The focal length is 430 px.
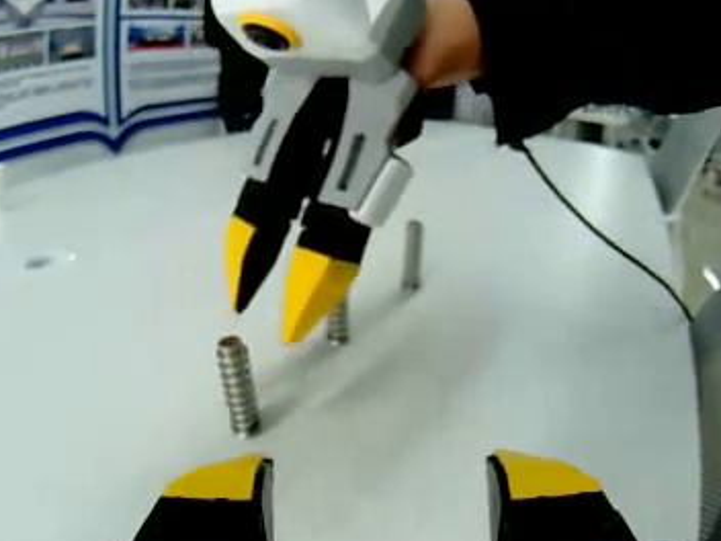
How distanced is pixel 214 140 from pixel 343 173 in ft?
3.511

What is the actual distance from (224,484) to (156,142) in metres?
2.452

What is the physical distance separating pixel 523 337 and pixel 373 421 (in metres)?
0.138

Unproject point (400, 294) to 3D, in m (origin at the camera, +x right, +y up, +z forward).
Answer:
(0.033, -0.020, 0.358)

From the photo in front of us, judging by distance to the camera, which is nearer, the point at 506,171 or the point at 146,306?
the point at 146,306

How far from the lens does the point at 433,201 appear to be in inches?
23.89

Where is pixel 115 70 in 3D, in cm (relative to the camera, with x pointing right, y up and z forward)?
(-125.2, 99.8, 178.3)

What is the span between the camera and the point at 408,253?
0.346m

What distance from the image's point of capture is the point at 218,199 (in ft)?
1.963

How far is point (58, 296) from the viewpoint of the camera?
0.328m

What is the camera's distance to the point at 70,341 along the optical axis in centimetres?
27.2

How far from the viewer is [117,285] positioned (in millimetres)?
354

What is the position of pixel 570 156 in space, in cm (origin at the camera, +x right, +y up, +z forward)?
(57.2, 30.7, 105.9)

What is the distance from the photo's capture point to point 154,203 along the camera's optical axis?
581 mm

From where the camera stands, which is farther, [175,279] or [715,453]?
[175,279]

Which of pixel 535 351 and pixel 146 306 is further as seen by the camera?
pixel 146 306

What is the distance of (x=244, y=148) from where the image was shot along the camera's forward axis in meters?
1.005

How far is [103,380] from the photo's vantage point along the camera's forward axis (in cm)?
23.9

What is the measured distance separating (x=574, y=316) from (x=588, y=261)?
133mm

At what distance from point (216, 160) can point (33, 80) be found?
1.463m

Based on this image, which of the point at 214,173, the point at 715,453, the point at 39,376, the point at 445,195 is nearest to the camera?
the point at 715,453

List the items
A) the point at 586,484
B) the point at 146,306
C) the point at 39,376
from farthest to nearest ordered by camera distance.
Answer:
the point at 146,306
the point at 39,376
the point at 586,484

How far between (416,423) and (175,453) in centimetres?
12.9
